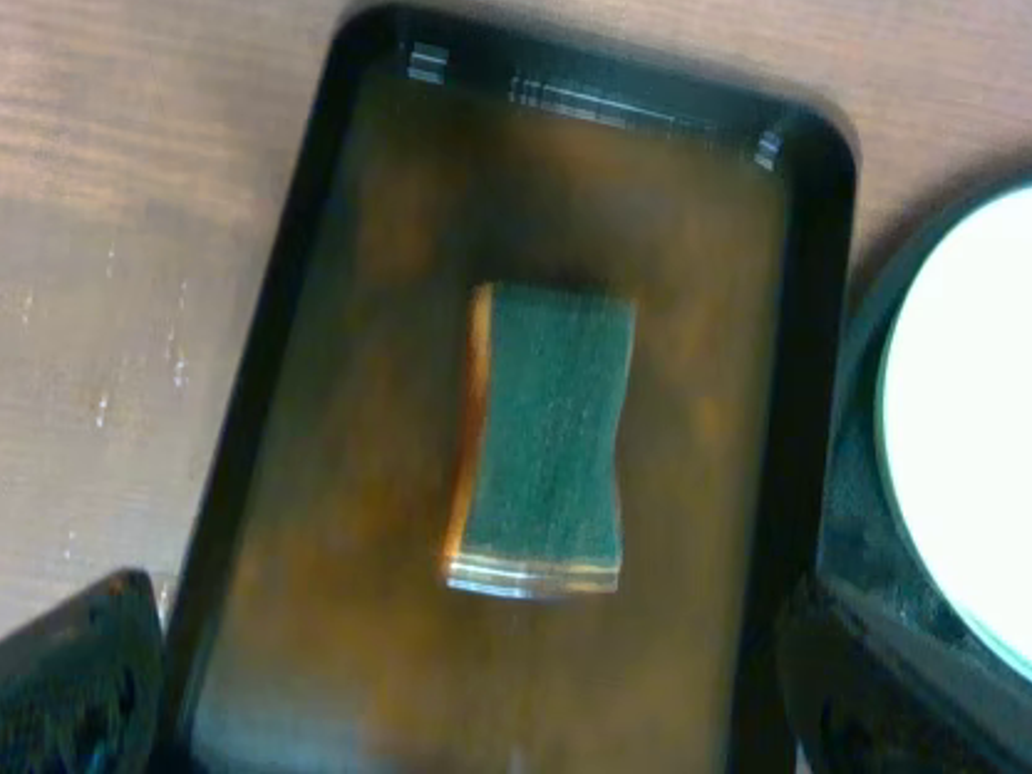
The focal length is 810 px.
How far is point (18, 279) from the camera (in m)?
0.277
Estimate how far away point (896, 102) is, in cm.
33.5
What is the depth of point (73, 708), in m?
0.078
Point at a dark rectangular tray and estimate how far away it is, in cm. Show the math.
Pixel: (363, 661)
Endpoints: (237, 379), (824, 443)
Span in the image = √((824 - 237)² + (443 - 379)²) = 590 px
Real span ≈ 19.1 cm
Depth = focal length × real span / span in the image = 810 × 19.1 / 590 = 26.2 cm
